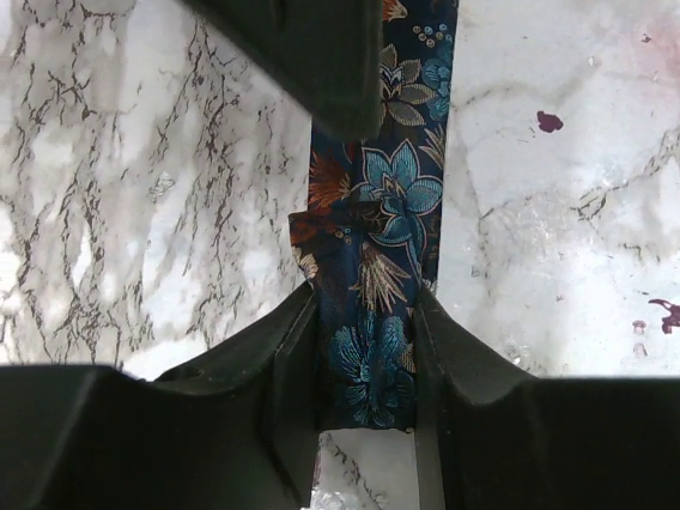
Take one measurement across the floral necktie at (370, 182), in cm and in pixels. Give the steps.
True size: about 4.4 cm
Endpoints: (309, 178), (442, 188)
Apparent size = sqrt((442 - 309)^2 + (188 - 178)^2) = 133 px
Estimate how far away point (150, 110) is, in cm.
17.4
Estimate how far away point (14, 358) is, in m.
0.16
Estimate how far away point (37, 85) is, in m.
0.18
